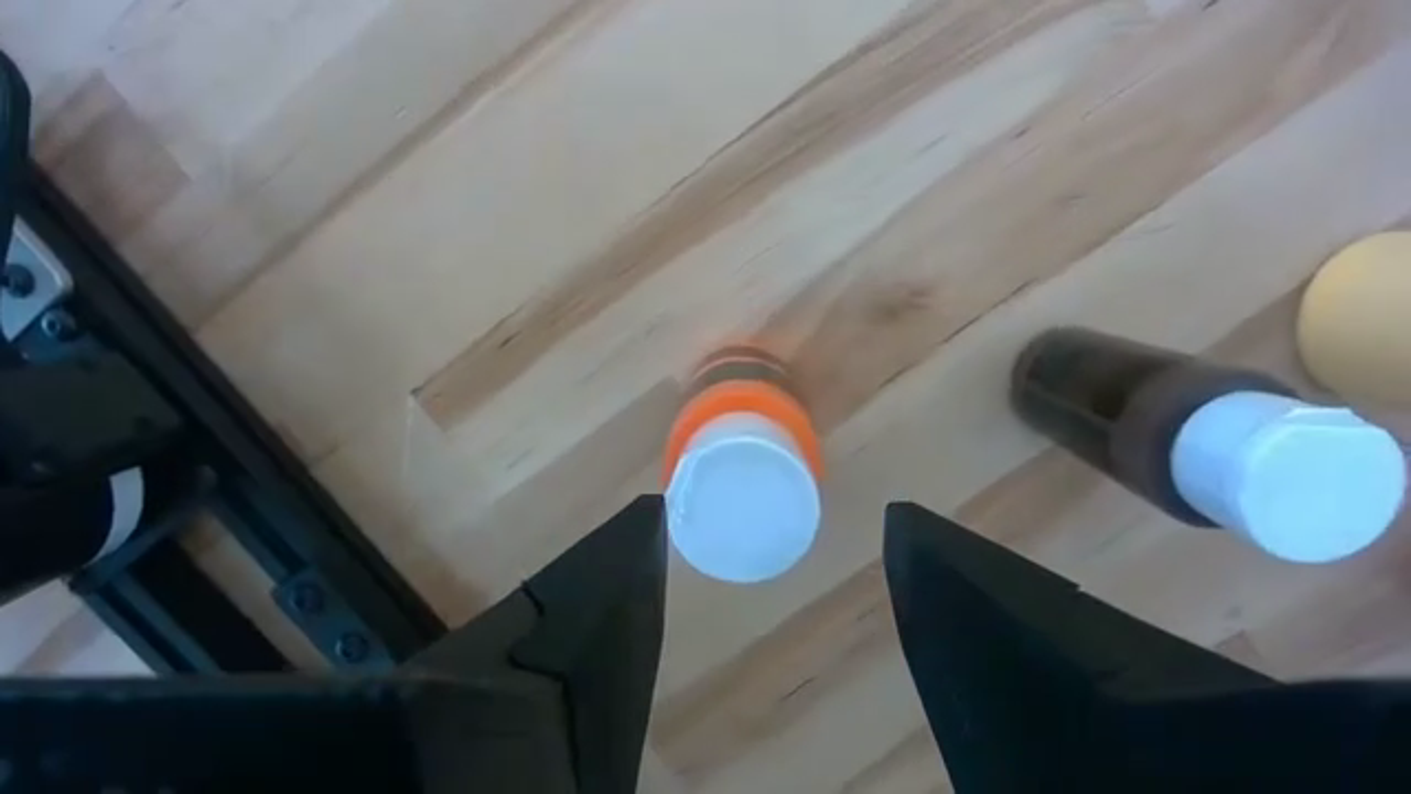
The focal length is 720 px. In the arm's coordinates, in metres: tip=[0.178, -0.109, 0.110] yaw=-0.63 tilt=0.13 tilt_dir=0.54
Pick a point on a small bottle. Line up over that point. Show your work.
Small bottle: pixel (1262, 464)
Spot straight below the gripper: (769, 502)
Offset right in the picture ≈ 0.084 m
Offset up in the picture ≈ 0.007 m
Picture right, in the arm's axes = (cos(yaw), sin(yaw)) = (cos(-0.63), sin(-0.63)) = (0.808, -0.589)
Picture up, in the arm's axes = (-sin(yaw), cos(yaw)) = (0.589, 0.808)
Move = offset right · picture right + offset up · picture up = 0.084 · (0.808, -0.589) + 0.007 · (0.589, 0.808) = (0.072, -0.044) m
Goal = tip + move = (0.178, -0.109) + (0.072, -0.044) = (0.250, -0.153) m
Distance to move = √(0.072² + (-0.044)²) = 0.084 m
Lined up already (within 0.02 m)? 0.084 ≥ 0.02, so no
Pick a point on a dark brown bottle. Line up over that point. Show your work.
Dark brown bottle: pixel (1110, 393)
Spot straight below the gripper: (769, 502)
Offset right in the picture ≈ 0.082 m
Offset up in the picture ≈ 0.010 m
Picture right, in the arm's axes = (cos(yaw), sin(yaw)) = (cos(-0.63), sin(-0.63)) = (0.808, -0.589)
Picture up, in the arm's axes = (-sin(yaw), cos(yaw)) = (0.589, 0.808)
Move = offset right · picture right + offset up · picture up = 0.082 · (0.808, -0.589) + 0.010 · (0.589, 0.808) = (0.072, -0.040) m
Goal = tip + move = (0.178, -0.109) + (0.072, -0.040) = (0.250, -0.149) m
Distance to move = √(0.072² + (-0.040)²) = 0.082 m
Lined up already (within 0.02 m)? 0.082 ≥ 0.02, so no
